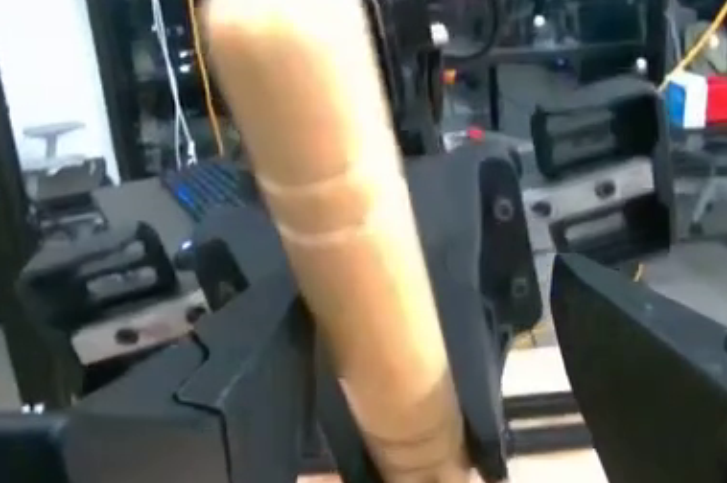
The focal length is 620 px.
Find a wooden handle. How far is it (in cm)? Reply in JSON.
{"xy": [294, 64], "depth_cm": 6.5}
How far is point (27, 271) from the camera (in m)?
0.161
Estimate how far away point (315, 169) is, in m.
0.072
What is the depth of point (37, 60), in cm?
320.7
